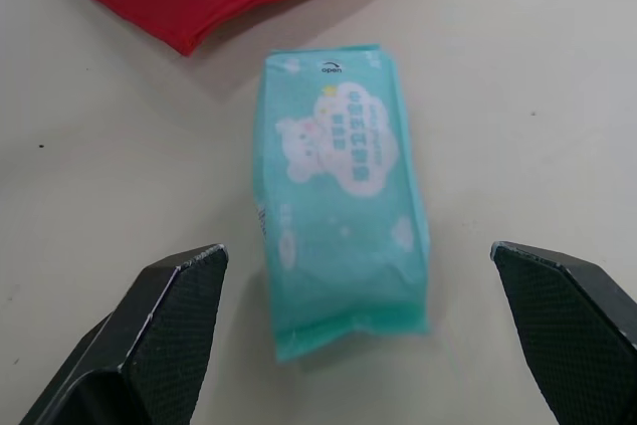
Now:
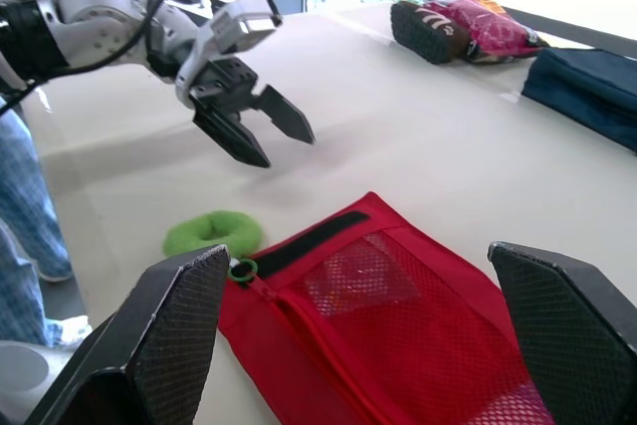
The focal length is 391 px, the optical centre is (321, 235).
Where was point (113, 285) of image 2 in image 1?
out of view
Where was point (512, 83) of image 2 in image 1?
out of view
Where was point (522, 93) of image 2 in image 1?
out of view
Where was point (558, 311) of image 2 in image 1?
on the gripper
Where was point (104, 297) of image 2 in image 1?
out of view
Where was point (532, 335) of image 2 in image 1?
on the gripper
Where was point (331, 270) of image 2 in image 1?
out of view
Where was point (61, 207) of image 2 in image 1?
out of view
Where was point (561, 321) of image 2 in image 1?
on the gripper
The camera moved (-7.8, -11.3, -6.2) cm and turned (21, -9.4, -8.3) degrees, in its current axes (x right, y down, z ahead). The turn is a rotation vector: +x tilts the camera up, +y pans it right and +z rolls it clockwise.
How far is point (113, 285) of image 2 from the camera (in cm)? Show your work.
In image 1: out of view, so can't triangulate
Estimated depth ~ 29.4 cm
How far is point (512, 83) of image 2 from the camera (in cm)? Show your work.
In image 1: out of view, so can't triangulate
Estimated depth ~ 57.1 cm
